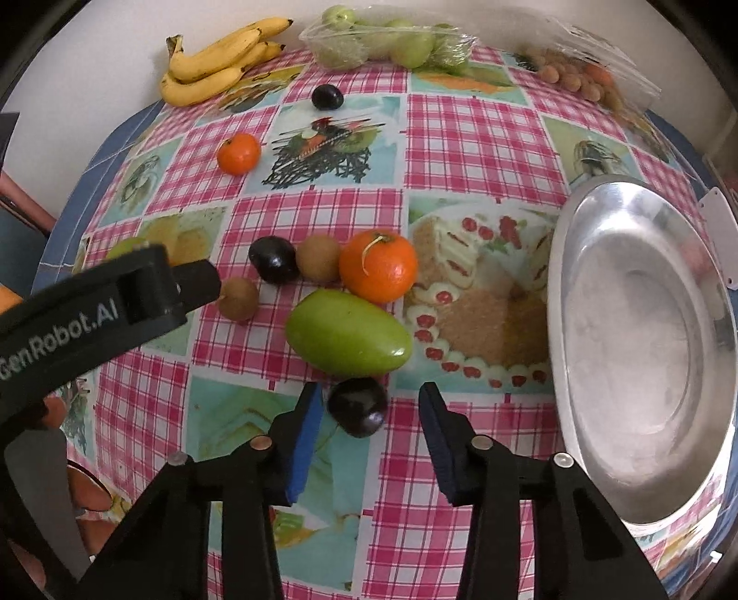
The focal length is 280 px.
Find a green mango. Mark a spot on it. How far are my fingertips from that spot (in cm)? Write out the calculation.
Where the fingertips would meet: pixel (369, 394), depth: about 12.9 cm
Green mango: pixel (339, 332), depth: about 11.5 cm
Forward = object depth - fingertip depth = 11.5 - 12.9 = -1.4 cm
Right of the fingertips: about -1.2 cm
Down from the fingertips: about -3.0 cm
Total distance = sqrt(forward^2 + right^2 + down^2) = sqrt((-1.4)^2 + (-1.2)^2 + (-3.0)^2) = 3.5 cm
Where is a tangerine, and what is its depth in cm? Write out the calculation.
Location: (377, 265)
Edge pixels: (339, 260), (416, 272)
Size in the image = sqrt((416 - 339)^2 + (272 - 260)^2) = 78 px
Real size: about 3.6 cm
Distance = focal length * real size / size in the image = 280 * 3.6 / 78 = 12.9 cm
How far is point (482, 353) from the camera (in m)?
0.135
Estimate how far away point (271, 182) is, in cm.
18.5
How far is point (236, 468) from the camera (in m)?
0.063
